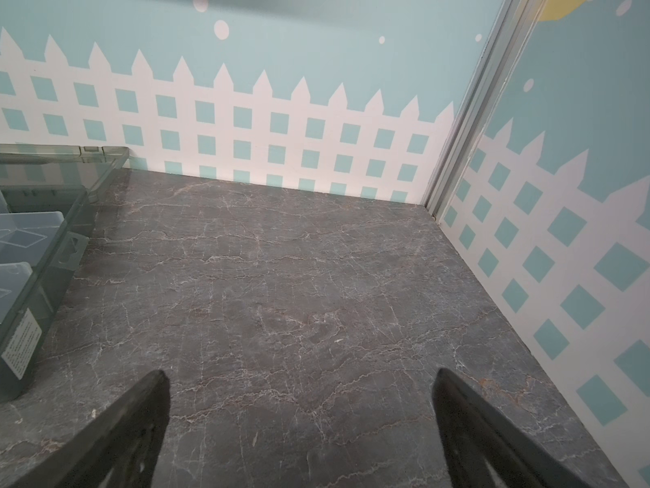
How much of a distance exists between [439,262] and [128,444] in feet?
1.218

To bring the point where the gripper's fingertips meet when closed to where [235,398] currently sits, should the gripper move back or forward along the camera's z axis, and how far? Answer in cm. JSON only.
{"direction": "forward", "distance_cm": 10.1}

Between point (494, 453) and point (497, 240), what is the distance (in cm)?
39.5

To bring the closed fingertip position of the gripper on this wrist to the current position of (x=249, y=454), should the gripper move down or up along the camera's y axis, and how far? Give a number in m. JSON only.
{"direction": "down", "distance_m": 0.078}

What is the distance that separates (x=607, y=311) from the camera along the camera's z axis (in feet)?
0.918

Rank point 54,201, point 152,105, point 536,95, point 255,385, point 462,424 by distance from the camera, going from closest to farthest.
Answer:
1. point 462,424
2. point 255,385
3. point 54,201
4. point 536,95
5. point 152,105

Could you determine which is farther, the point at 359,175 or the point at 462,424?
the point at 359,175

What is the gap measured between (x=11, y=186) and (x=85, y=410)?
23.2 cm

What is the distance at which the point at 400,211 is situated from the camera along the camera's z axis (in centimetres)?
47.2

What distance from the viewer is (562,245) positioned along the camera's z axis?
323 mm

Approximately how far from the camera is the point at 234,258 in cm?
30.5

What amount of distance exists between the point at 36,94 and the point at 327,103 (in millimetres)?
453

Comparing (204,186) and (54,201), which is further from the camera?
(204,186)

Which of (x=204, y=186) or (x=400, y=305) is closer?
(x=400, y=305)

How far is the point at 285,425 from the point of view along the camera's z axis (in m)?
0.192

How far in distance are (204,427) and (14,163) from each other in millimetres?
470

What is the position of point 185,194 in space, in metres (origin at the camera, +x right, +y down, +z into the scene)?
(-0.208, -0.069, 0.385)

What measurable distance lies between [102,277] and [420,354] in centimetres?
30.9

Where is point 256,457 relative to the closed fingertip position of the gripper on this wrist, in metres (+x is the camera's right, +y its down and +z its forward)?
(-0.034, 0.079, 0.079)

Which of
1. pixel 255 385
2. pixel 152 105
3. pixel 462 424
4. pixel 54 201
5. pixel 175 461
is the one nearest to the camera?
pixel 462 424

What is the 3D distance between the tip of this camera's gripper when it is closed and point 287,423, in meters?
0.121

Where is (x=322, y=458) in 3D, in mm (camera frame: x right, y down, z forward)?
(-3, 130, 183)

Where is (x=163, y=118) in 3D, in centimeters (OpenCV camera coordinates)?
(-26.5, -19.1, 41.7)

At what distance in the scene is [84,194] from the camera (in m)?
0.261

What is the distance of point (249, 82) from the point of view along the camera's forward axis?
404mm

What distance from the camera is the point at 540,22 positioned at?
36.4cm

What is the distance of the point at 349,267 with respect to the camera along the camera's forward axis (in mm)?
335
